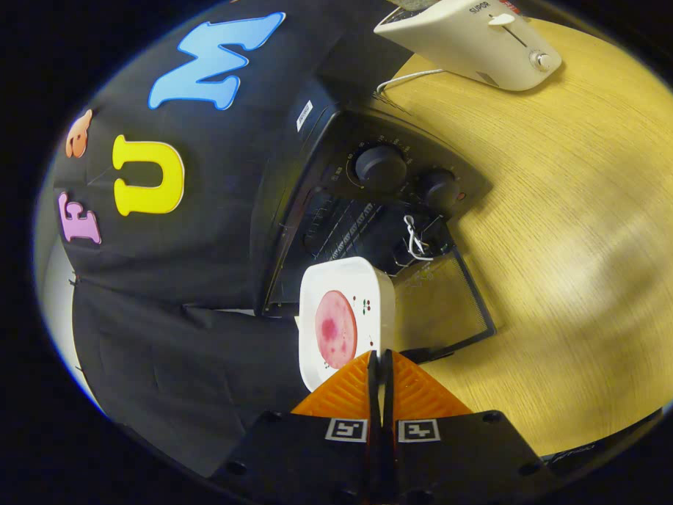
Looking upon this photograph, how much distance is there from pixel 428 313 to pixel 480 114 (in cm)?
31.9

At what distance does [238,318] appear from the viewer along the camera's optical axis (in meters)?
0.891

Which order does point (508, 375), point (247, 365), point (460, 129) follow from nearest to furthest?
1. point (508, 375)
2. point (460, 129)
3. point (247, 365)

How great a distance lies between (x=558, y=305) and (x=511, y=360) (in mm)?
81

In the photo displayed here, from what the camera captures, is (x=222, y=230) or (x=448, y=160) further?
(x=222, y=230)

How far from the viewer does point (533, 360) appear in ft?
0.480

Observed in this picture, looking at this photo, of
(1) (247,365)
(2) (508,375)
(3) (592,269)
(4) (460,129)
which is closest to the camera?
(3) (592,269)

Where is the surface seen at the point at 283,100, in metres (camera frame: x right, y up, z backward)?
(-0.163, 0.442, -0.489)

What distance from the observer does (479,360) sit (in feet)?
0.671

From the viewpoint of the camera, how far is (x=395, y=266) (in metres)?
0.297

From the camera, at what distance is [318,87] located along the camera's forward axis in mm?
178

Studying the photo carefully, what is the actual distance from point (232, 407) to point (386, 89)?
1.222 metres

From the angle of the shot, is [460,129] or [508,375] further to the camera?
[460,129]

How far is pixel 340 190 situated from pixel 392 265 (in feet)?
0.509

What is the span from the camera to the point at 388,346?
13.9 centimetres

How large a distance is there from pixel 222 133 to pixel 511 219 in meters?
0.690

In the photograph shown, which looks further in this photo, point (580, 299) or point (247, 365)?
point (247, 365)

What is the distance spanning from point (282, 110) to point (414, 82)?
1.091 feet

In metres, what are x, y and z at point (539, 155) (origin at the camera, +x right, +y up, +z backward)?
(0.198, 0.121, -0.161)

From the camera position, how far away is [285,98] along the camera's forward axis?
1.598 feet

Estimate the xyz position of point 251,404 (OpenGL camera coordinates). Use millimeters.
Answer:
(-350, -610, -667)

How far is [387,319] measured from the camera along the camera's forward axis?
5.73 inches

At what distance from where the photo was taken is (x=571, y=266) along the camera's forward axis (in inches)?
5.17
